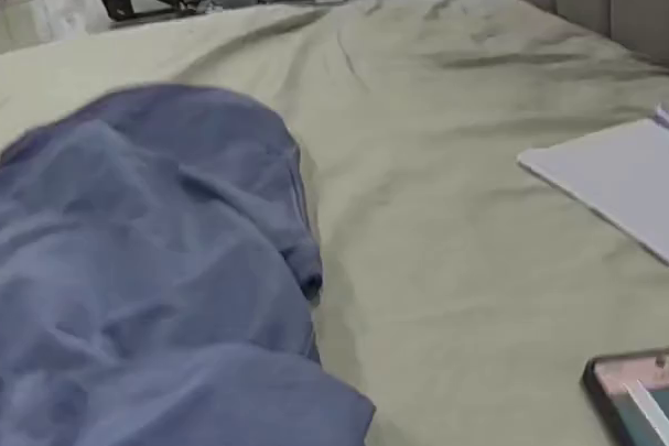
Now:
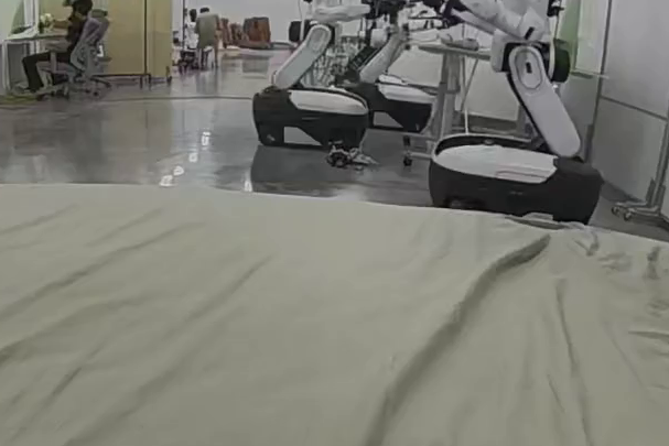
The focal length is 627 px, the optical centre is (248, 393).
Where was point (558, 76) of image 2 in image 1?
out of view
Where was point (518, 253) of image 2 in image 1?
[277, 25]
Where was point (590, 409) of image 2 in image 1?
[293, 118]
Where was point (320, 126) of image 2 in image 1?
out of view
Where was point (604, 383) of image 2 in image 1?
[320, 97]
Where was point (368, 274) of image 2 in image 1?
[113, 75]
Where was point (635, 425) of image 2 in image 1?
[342, 121]
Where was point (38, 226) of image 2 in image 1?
out of view
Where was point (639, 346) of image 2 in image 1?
[382, 67]
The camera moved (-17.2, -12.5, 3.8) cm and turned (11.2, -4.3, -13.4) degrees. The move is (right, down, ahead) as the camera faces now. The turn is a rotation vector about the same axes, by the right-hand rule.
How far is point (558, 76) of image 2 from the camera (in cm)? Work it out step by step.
In image 1: out of view, so can't triangulate
Depth by eye ≈ 218.7 cm
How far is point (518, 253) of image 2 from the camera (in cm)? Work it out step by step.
In image 1: (277, 25)
Lens distortion: too large to triangulate
Depth by eye ≈ 81.4 cm
